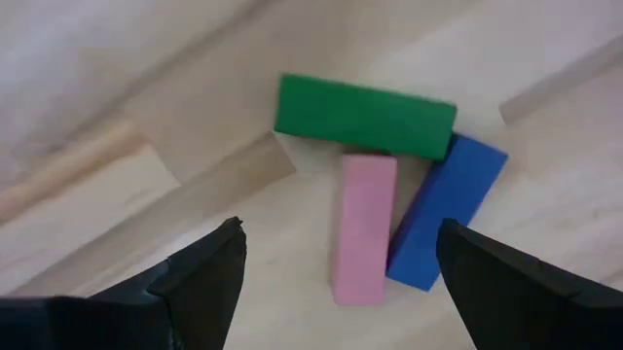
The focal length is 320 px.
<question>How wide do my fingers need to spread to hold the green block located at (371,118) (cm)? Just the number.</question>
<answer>2.3</answer>
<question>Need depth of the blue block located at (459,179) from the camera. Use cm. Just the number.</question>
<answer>13.8</answer>
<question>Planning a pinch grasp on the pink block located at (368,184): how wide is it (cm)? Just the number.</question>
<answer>2.2</answer>
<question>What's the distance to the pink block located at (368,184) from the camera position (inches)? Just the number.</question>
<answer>5.5</answer>
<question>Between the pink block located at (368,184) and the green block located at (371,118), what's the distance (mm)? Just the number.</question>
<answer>29</answer>
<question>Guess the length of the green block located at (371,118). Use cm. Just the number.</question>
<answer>7.2</answer>
